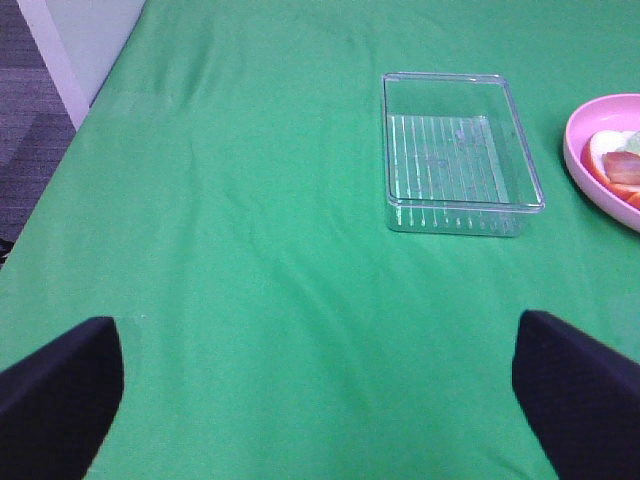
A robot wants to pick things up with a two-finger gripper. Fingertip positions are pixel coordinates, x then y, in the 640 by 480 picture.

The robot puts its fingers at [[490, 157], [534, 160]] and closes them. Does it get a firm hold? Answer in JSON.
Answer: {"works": true}

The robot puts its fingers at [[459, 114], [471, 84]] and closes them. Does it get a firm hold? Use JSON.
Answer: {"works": true}

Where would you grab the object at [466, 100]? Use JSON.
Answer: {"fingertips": [[358, 150], [409, 146]]}

